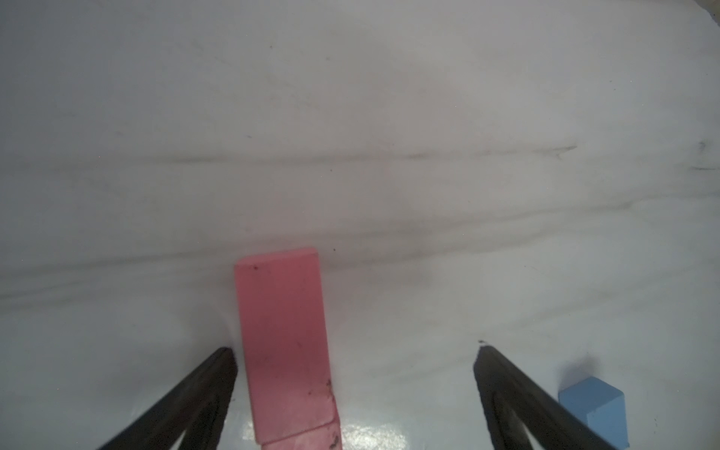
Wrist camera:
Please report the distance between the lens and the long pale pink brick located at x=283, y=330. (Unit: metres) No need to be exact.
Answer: 0.09m
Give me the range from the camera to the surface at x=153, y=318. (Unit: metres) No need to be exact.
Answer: 0.09m
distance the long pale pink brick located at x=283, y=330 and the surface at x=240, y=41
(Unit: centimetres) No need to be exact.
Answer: 10cm
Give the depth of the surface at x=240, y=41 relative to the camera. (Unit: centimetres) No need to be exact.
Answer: 9cm
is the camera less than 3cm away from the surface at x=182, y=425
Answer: no
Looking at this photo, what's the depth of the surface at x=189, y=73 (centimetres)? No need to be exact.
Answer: 9cm
